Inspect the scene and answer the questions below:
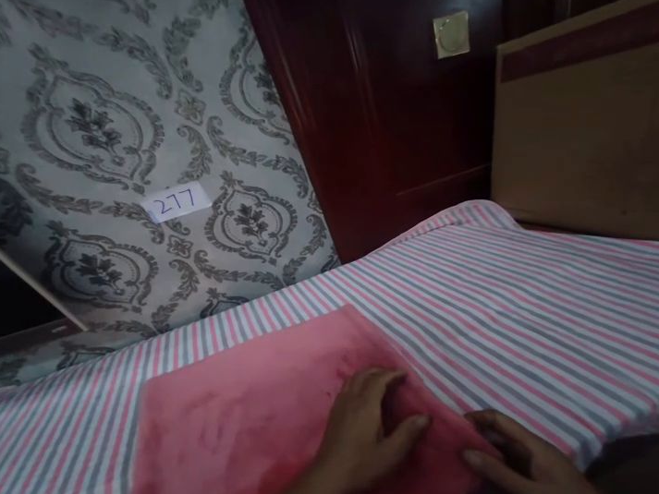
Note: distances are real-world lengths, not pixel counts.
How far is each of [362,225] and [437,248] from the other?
20.0 cm

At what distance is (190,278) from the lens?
2.185 ft

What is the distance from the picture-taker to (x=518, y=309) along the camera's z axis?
21.22 inches

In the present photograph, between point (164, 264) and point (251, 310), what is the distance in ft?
0.798

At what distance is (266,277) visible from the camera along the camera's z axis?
74.8cm

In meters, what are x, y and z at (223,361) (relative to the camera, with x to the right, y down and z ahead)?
(-0.160, 0.229, 0.426)

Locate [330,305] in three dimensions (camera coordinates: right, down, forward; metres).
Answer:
(0.001, 0.159, 0.618)

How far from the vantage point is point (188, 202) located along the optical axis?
589mm

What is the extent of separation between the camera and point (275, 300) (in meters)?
0.682

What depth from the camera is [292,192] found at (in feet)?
2.264

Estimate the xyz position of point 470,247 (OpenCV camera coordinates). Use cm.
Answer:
(32.6, 0.3, 76.0)

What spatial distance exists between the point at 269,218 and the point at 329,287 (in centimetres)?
25.5

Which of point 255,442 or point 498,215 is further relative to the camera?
point 498,215

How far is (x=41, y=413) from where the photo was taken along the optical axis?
473mm

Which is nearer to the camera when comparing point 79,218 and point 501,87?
point 79,218

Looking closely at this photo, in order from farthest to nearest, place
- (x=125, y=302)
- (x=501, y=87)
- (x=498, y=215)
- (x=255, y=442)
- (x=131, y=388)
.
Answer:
(x=498, y=215) > (x=501, y=87) > (x=125, y=302) > (x=131, y=388) > (x=255, y=442)

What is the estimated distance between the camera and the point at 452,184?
3.293ft

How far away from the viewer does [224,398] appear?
14.58 inches

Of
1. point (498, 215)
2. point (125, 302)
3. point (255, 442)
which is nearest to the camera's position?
point (255, 442)

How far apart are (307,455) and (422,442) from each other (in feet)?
0.375

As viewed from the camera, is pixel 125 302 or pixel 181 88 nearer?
pixel 181 88

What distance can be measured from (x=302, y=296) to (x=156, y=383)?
356 mm

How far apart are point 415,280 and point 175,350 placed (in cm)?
54.5
